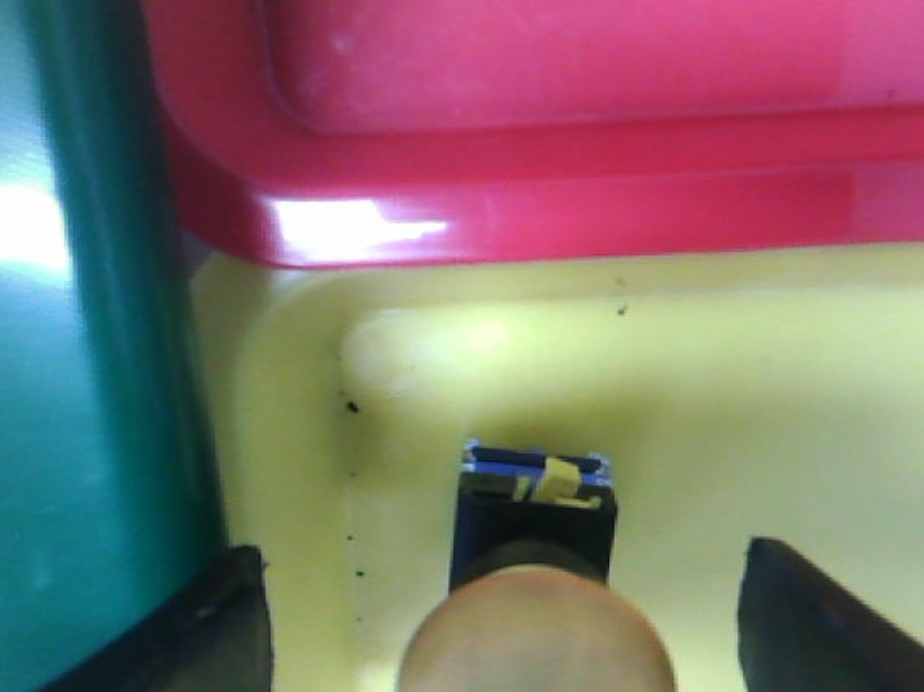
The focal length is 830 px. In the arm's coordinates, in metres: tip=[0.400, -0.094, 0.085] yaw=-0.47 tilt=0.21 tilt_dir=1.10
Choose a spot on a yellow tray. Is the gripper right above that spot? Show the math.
Yellow tray: pixel (841, 401)
Where the gripper would land: (525, 609)
Gap right in the image ≈ 0.071 m
Gap up in the image ≈ 0.015 m
Image right, in the arm's axes = (cos(yaw), sin(yaw)) = (cos(-0.47), sin(-0.47)) = (0.892, -0.453)
Image up, in the arm's axes = (-sin(yaw), cos(yaw)) = (0.453, 0.892)
Move = gap right × image right + gap up × image up = 0.071 × (0.892, -0.453) + 0.015 × (0.453, 0.892) = (0.070, -0.019) m
New position = tip + move = (0.400, -0.094) + (0.070, -0.019) = (0.470, -0.113) m
Length of the move = √(0.070² + (-0.019)²) = 0.073 m
Lined up (within 0.02 m)? 0.073 ≥ 0.02, so no
